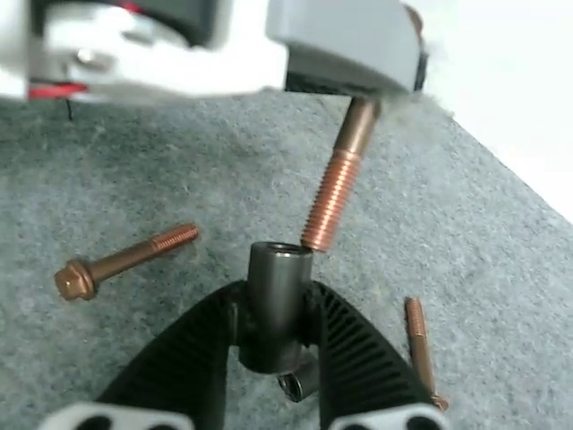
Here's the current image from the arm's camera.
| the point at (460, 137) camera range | 17.5in. |
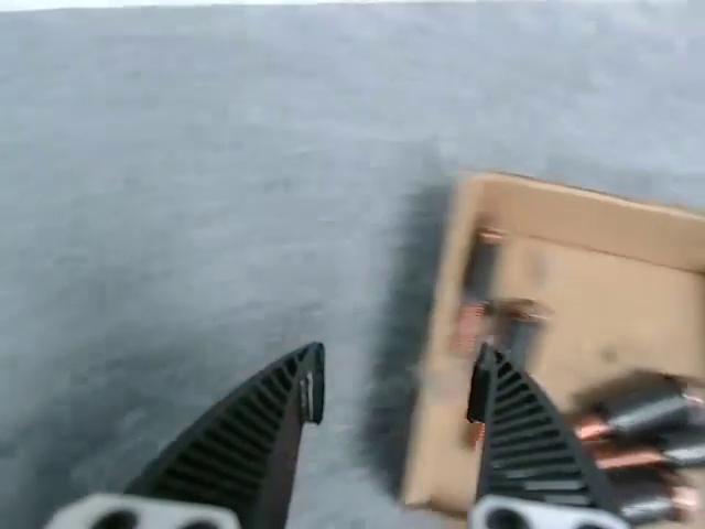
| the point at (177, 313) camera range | 9.7in. |
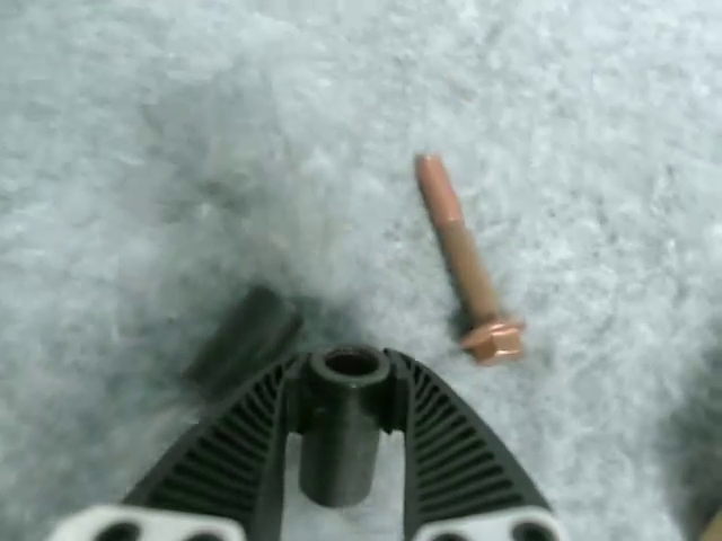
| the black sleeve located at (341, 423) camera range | 4.3in. |
